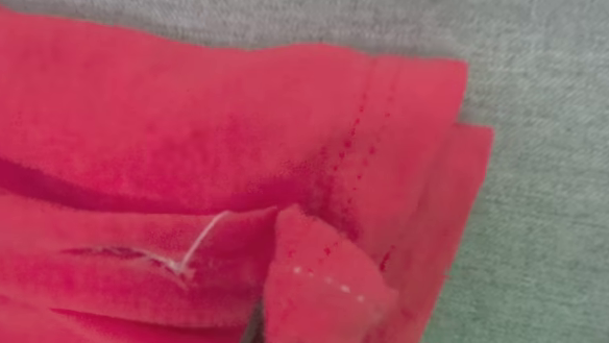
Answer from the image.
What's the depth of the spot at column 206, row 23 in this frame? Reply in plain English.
Along the camera's viewing axis, the spot at column 206, row 23 is 11.9 cm out.

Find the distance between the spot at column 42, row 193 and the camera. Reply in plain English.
From the viewpoint of this photo, the spot at column 42, row 193 is 12.5 cm away.

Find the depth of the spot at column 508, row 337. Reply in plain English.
The z-distance from the camera to the spot at column 508, row 337 is 11.1 cm.

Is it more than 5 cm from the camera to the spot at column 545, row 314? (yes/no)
yes

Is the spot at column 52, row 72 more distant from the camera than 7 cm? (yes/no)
yes

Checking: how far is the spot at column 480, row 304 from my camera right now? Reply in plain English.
Along the camera's viewing axis, the spot at column 480, row 304 is 11.2 cm out.

